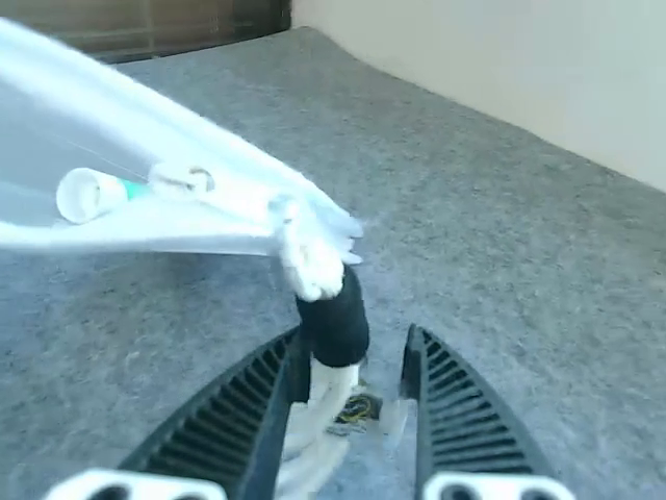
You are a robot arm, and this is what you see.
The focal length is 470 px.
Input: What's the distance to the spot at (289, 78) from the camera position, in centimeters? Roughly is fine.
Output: Depth: 51 cm.
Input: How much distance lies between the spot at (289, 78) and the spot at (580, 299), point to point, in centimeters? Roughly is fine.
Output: 38 cm or so.
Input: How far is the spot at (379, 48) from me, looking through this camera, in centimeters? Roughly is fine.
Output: Around 55 cm.
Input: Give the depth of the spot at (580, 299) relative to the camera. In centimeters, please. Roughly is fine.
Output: 27 cm, roughly.
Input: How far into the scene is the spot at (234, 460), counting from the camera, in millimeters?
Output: That's 82 mm.
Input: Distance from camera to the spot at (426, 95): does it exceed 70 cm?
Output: no
